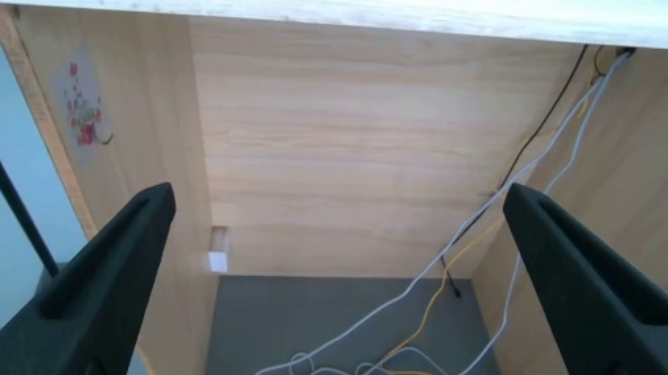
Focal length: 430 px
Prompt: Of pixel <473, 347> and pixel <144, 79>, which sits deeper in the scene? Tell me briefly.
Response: The more distant is pixel <473, 347>.

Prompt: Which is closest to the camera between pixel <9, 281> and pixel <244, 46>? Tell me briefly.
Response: Looks like pixel <244, 46>.

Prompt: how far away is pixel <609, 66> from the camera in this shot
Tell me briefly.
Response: The depth is 0.840 m.

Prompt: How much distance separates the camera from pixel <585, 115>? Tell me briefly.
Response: I'd say 0.897 m.

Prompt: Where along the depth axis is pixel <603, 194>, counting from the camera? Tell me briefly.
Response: Depth: 0.847 m.

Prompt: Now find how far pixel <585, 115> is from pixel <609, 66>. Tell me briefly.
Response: ~0.097 m

